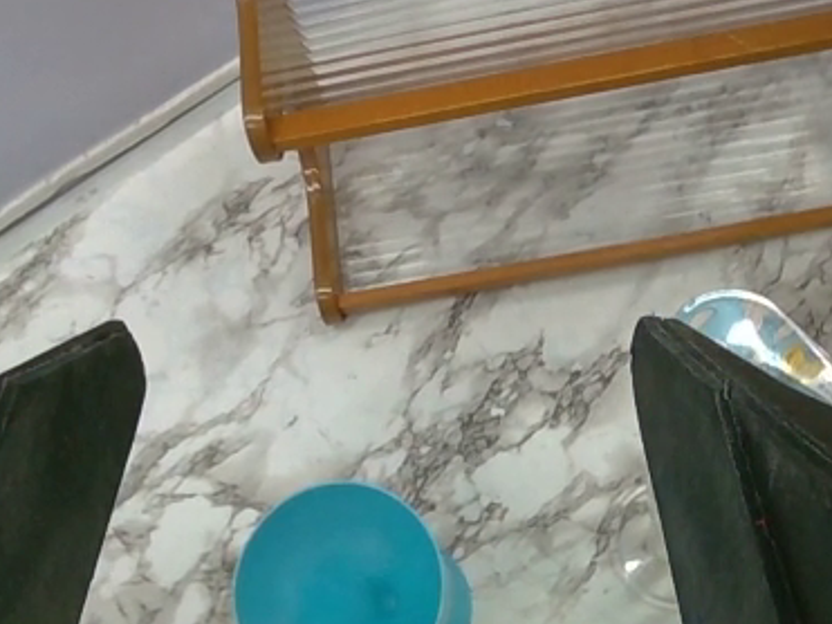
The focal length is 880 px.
How far is the blue cup at (353, 604) laterally from where the fingertips are? -> Left by 0.026m.
Report the distance the blue cup at (353, 604) lies ahead of the fingertips along the gripper's heading. -> About 0.043m.
